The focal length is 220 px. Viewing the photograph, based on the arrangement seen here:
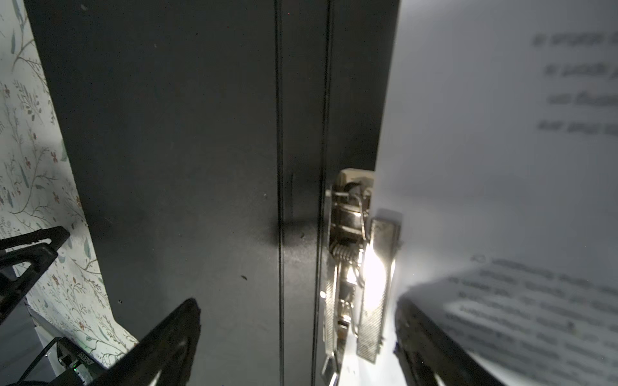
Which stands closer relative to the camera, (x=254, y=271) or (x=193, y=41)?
(x=193, y=41)

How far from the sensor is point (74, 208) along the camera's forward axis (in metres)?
0.223

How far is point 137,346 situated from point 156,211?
4.10 inches

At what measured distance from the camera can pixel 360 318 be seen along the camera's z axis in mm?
98

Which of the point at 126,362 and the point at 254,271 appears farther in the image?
the point at 254,271

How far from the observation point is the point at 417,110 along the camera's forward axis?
74 mm

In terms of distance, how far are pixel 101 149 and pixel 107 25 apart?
0.267ft

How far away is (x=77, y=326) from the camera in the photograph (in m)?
0.339

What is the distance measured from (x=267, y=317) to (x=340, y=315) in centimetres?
5.6

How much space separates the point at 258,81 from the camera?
0.311 ft

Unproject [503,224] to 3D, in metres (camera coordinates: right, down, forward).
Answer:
(0.068, 0.011, 0.072)

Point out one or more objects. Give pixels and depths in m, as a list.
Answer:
- spine clip (354,267): 0.093 m

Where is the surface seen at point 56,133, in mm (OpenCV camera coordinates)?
(-220, -47, 195)

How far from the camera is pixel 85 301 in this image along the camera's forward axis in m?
0.290

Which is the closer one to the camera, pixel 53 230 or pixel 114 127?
pixel 114 127

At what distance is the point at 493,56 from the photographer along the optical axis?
63mm

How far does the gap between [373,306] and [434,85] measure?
8.4cm

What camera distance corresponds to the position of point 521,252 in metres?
0.072
